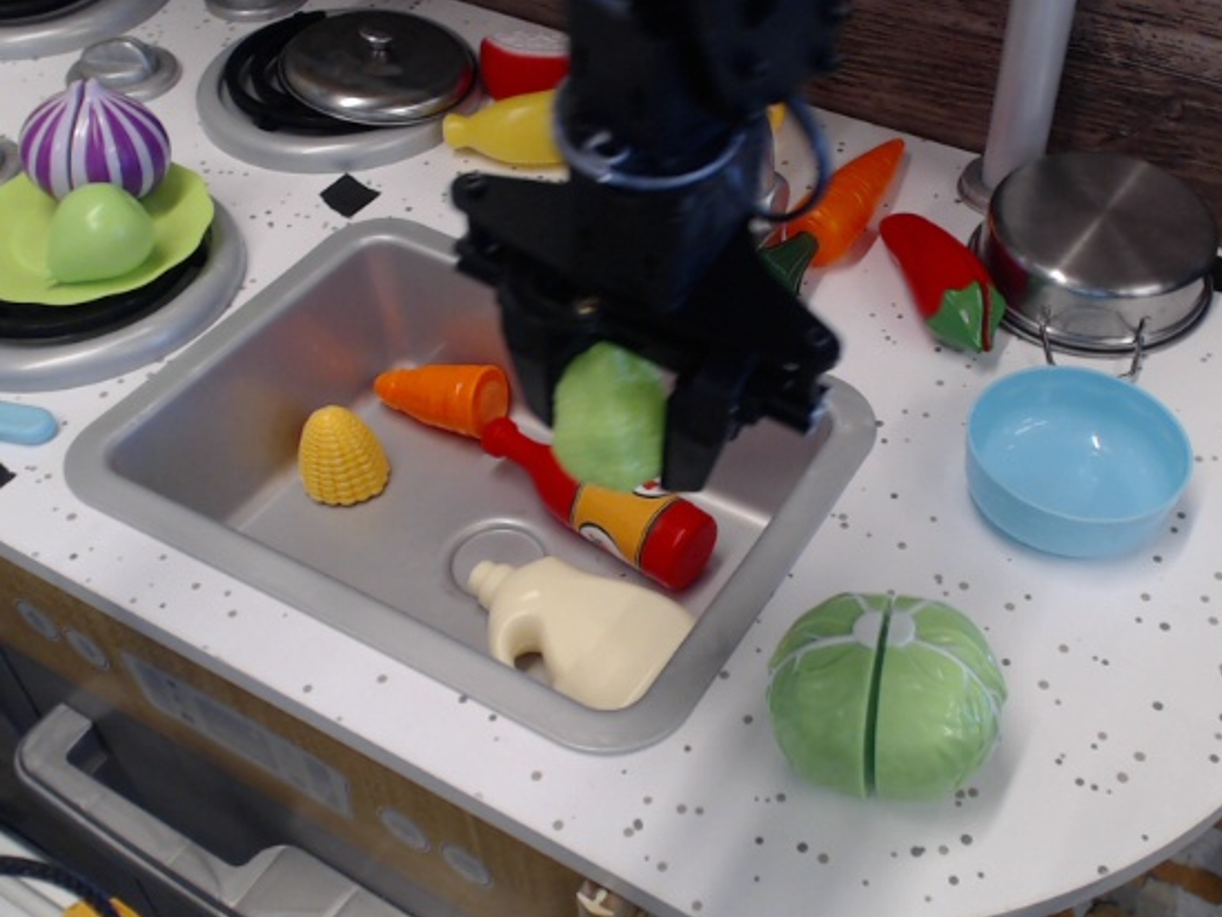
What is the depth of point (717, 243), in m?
0.32
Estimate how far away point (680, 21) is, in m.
0.25
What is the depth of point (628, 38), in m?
0.25
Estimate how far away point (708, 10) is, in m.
0.23
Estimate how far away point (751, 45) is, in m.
0.25
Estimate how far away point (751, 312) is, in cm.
31.1
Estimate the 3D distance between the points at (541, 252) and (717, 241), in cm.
4.1
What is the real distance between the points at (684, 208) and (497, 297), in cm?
6.8
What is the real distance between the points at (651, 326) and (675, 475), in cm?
4.4
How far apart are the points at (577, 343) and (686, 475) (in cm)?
4.8
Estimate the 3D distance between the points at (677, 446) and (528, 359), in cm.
4.4
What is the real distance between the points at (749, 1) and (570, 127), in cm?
5.2
